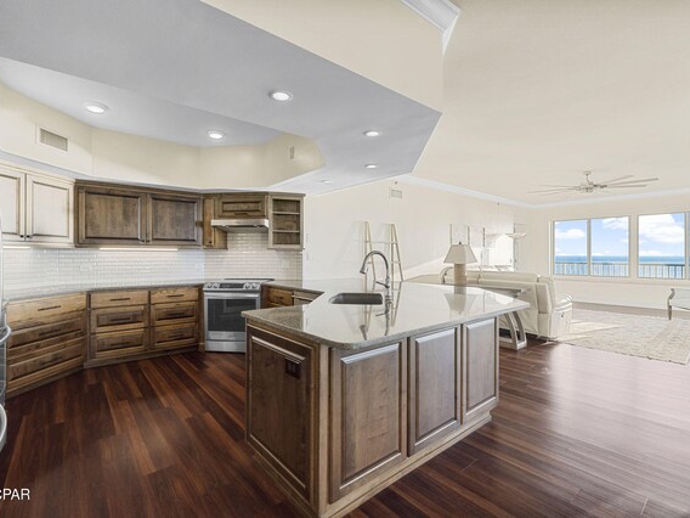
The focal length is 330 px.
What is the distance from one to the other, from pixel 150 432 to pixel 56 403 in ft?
3.83

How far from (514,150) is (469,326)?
11.6ft

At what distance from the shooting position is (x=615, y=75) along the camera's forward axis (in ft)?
9.05

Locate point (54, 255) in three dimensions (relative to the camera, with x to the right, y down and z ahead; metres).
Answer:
(-3.44, -0.04, 3.75)

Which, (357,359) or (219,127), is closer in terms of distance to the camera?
(357,359)

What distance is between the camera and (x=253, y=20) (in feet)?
4.16

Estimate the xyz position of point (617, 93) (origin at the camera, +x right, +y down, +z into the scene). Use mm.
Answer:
(2434, -1485, 3063)

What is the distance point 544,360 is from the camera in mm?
4076

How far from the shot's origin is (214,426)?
8.03ft

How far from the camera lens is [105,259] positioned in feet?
13.6

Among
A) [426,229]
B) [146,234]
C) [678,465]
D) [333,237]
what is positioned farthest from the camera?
[426,229]

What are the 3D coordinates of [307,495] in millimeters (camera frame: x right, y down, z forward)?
(-187, 1170, 1629)

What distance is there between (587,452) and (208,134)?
4.55 meters

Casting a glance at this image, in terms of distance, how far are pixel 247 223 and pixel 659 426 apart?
4.48 m

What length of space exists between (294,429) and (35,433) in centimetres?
205

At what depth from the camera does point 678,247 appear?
7.81 meters

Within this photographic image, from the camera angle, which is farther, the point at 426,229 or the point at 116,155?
the point at 426,229

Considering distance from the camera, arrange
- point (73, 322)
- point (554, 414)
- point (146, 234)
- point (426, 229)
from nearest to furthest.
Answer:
point (554, 414), point (73, 322), point (146, 234), point (426, 229)

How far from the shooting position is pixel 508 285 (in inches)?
191

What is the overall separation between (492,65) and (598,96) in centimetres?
134

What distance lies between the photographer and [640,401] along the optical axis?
2991 millimetres

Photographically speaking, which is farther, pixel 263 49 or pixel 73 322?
pixel 73 322

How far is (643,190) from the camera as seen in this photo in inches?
307
